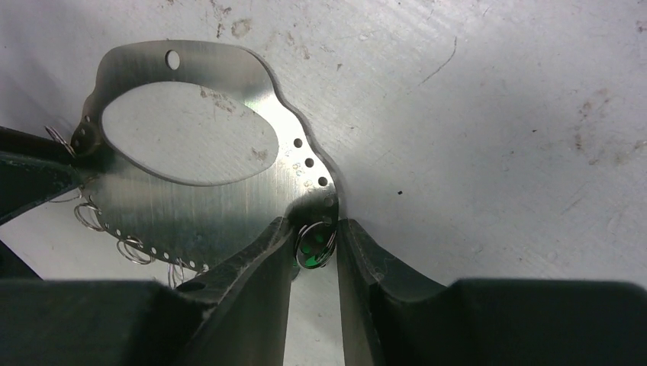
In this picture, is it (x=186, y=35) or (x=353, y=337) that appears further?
(x=186, y=35)

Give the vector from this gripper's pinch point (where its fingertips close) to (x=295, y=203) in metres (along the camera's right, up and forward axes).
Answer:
(-0.009, 0.008, 0.006)

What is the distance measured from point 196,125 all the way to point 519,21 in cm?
14.1

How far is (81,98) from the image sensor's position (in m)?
0.19

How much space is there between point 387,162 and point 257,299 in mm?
85

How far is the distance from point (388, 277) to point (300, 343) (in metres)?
0.13

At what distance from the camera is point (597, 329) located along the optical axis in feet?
0.10

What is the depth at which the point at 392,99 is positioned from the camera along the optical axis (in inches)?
5.04

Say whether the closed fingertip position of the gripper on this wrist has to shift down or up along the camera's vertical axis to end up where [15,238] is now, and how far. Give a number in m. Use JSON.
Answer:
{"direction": "down", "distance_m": 0.026}

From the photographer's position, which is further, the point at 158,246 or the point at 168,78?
the point at 158,246

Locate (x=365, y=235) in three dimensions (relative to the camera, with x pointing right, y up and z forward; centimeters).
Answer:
(1.5, -1.8, 11.4)

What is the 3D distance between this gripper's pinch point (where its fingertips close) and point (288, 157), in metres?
0.03

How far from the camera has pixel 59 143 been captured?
199mm

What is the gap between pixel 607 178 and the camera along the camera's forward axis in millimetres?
111

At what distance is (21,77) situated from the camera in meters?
0.20

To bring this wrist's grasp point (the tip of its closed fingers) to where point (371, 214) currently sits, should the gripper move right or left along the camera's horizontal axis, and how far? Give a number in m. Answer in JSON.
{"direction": "right", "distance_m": 0.025}

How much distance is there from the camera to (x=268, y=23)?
0.446 feet

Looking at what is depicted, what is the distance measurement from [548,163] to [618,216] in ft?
0.10

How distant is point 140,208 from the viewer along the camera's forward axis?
0.20 metres

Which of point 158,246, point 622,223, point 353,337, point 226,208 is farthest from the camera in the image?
point 158,246

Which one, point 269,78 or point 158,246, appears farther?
point 158,246

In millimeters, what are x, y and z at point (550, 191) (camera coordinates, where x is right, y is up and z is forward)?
(83, -3, 118)

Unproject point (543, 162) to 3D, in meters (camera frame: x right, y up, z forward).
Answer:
(0.079, 0.007, 0.116)

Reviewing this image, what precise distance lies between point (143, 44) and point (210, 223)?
95 millimetres

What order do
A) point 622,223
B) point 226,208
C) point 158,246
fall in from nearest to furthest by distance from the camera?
point 622,223 < point 226,208 < point 158,246

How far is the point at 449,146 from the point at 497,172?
0.066ft

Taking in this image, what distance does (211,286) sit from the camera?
7.1cm
